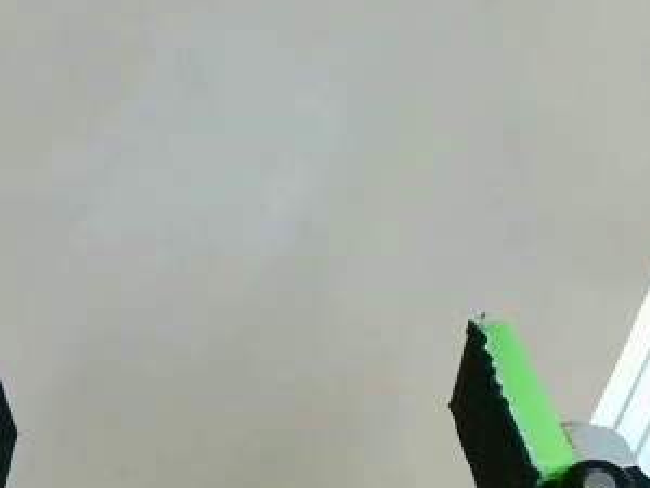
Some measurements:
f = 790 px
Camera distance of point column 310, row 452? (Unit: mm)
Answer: 390 mm.
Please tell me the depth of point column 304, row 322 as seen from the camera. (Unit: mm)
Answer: 392 mm.
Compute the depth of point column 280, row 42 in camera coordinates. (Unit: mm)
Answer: 394 mm.
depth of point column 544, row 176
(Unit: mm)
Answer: 416 mm.
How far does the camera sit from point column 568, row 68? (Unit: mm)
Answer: 422 mm.
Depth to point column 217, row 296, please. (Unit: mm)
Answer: 385 mm.
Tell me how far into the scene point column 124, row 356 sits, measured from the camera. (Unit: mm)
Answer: 376 mm.
